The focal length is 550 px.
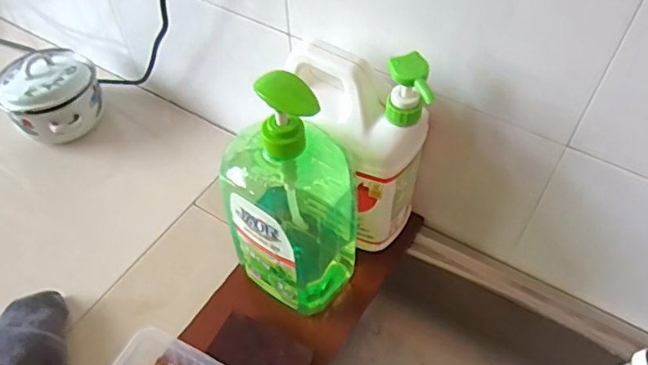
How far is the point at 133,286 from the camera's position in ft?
2.161

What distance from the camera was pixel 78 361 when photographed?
602 mm

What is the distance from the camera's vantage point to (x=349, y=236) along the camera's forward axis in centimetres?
57.1

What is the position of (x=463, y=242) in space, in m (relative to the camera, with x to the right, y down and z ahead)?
(0.173, 0.075, 0.681)

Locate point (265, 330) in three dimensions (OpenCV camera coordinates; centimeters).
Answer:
(-6.1, 15.5, 56.5)

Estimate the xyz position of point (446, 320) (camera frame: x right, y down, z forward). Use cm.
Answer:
(21.6, 24.4, 95.8)

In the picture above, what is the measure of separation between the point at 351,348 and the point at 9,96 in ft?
1.860

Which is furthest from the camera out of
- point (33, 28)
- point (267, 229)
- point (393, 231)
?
point (33, 28)

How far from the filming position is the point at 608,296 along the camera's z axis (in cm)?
61.1

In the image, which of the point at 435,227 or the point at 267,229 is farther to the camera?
the point at 435,227

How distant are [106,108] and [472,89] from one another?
1.775 feet

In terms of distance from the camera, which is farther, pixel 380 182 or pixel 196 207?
pixel 196 207

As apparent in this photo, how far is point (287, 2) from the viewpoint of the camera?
0.559 m

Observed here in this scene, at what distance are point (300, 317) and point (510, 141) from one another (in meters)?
0.295

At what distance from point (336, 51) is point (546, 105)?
0.188 metres

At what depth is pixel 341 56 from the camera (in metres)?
0.493

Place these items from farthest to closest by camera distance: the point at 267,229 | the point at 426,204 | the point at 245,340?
1. the point at 426,204
2. the point at 245,340
3. the point at 267,229

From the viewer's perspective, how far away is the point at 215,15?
0.627 m

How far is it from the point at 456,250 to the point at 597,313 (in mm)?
171

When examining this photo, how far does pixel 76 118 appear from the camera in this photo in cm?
74.3

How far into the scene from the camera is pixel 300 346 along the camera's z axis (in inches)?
21.99

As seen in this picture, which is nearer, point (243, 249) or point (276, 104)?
point (276, 104)

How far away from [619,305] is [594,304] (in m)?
0.025
